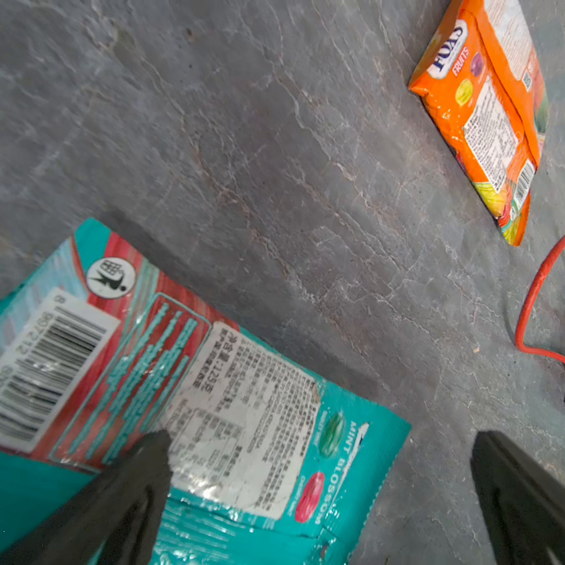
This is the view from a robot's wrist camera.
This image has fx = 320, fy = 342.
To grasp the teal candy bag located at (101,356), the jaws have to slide left.
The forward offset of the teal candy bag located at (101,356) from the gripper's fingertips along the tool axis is 0.6 centimetres.
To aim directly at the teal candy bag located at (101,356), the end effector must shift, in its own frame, up.
